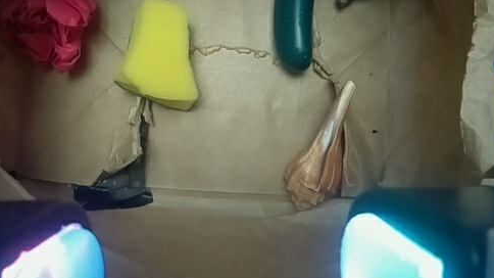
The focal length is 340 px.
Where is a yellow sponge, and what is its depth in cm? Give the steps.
Position in the image: (157, 71)
Endpoints: (153, 99), (181, 8)
Size in pixels = sqrt((181 - 153)**2 + (99 - 8)**2) = 95 px
Real size ~ 5.4 cm
Depth = focal length * real size / size in pixels = 340 * 5.4 / 95 = 19.3 cm
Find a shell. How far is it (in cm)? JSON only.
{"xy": [313, 174], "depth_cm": 19.7}
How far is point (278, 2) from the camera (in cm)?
20.6
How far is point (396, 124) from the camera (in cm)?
22.1
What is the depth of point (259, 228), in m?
0.21
